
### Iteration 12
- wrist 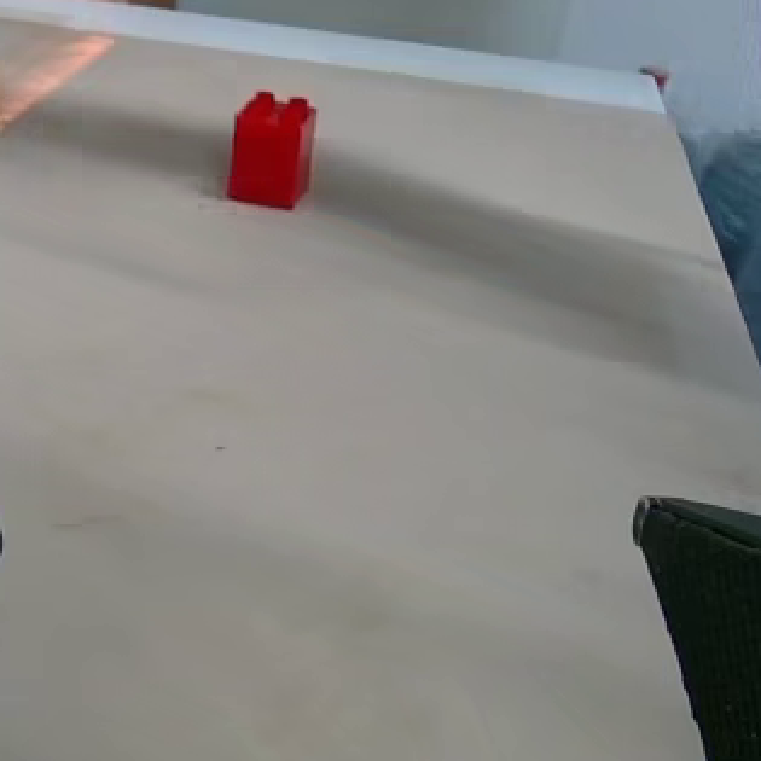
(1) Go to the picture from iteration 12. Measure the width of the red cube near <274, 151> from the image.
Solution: 3.5 centimeters

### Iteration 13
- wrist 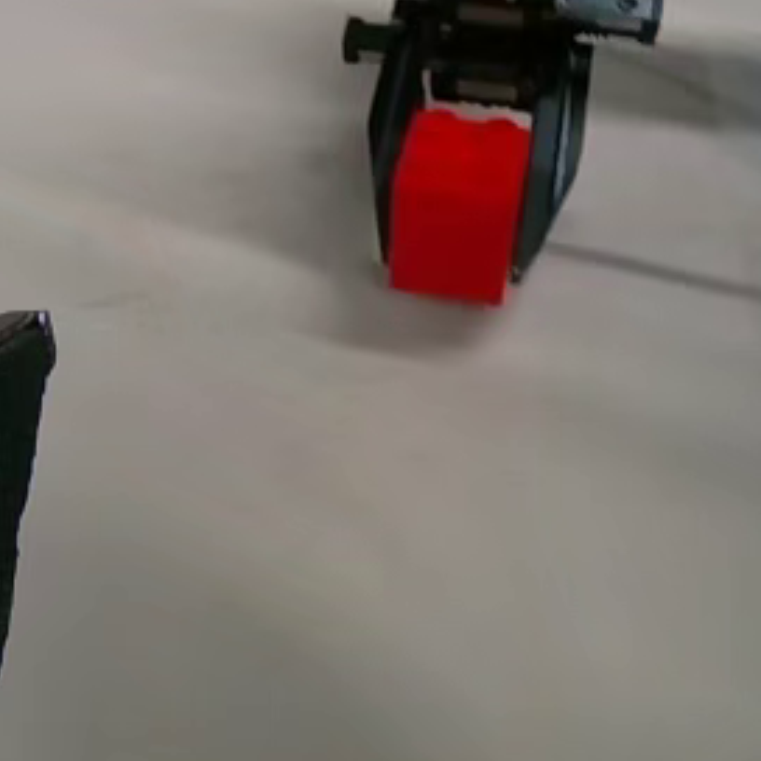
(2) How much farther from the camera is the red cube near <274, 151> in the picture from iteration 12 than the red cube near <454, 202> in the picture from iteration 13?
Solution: 14.6 centimeters
